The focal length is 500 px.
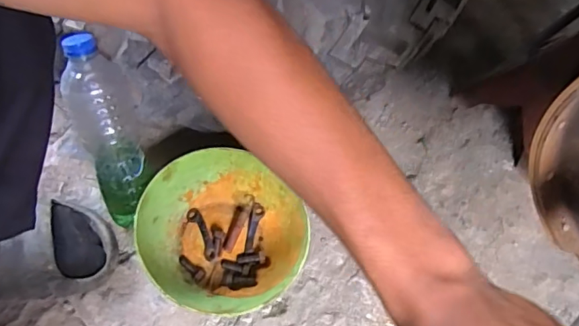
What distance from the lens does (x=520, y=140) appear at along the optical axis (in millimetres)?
702

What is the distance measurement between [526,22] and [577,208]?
56.2cm

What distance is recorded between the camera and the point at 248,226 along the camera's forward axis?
0.636 meters

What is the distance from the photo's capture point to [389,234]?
0.270 m

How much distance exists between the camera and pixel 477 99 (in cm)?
70.5

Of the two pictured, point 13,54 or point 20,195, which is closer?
point 13,54

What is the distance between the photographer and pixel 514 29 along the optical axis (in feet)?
2.648

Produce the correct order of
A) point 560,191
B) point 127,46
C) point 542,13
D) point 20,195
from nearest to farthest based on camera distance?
point 560,191
point 20,195
point 127,46
point 542,13

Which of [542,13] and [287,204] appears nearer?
[287,204]

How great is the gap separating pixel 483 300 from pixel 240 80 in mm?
178

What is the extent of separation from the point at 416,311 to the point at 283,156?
112mm

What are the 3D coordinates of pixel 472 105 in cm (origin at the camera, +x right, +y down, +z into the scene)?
(26.5, -8.3, 72.3)

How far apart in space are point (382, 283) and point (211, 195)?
403 millimetres

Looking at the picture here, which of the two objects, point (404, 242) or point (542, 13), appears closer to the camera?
point (404, 242)

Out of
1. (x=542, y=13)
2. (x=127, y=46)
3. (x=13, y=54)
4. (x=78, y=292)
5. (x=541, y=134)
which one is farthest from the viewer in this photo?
(x=542, y=13)

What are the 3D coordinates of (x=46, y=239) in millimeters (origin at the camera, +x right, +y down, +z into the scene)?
(-267, 84, 542)

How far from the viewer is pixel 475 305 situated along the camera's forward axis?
0.255 meters

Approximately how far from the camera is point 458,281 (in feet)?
0.867

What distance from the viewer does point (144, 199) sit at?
55.8 centimetres

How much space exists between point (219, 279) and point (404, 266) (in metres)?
0.374

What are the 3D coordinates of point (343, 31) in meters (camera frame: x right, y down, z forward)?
(0.058, -0.142, 0.537)

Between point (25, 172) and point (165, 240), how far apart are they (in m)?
0.220

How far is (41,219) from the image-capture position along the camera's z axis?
1.798 ft
